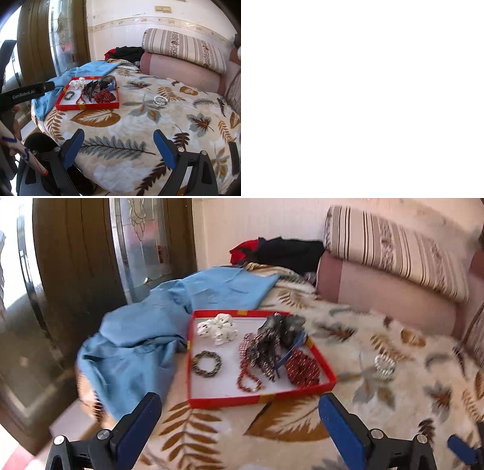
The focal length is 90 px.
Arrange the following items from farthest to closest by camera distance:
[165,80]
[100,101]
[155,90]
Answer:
1. [165,80]
2. [155,90]
3. [100,101]

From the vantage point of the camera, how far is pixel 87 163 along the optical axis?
0.611 feet

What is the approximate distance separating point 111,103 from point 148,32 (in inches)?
28.57

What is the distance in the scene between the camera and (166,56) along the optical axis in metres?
0.58

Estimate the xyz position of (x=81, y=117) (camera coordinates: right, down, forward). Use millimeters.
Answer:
(-133, 46, 306)

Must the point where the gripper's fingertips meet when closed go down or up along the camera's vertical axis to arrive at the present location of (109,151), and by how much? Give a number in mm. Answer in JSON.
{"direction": "down", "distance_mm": 83}

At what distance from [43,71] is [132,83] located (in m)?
0.99

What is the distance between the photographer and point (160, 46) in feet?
1.75

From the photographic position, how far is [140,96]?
40.6 centimetres

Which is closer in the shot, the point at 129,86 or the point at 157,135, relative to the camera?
the point at 157,135

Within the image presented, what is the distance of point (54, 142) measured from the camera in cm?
21.4

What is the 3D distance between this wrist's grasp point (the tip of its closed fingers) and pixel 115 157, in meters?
0.12

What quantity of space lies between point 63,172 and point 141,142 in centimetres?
21.5

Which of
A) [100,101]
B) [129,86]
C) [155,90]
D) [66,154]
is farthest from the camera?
[129,86]

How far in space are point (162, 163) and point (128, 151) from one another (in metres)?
0.09

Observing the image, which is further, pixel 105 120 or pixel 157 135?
pixel 105 120

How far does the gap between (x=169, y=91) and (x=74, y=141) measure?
494 mm

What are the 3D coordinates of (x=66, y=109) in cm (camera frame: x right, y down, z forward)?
(-21.0, 2.3, 32.9)

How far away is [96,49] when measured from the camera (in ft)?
4.00

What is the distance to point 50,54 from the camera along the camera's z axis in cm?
73.8

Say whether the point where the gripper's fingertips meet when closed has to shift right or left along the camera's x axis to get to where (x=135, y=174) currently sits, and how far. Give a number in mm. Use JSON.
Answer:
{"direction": "right", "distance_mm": 35}

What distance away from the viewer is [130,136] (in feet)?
0.80

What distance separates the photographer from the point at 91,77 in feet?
1.72

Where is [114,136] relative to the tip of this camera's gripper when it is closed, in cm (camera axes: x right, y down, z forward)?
(-1.4, 5.3, 11.5)

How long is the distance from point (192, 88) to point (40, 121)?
3.072 ft

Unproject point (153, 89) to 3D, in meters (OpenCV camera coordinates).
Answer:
(0.186, -0.079, 0.465)

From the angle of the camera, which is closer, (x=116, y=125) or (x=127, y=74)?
(x=116, y=125)
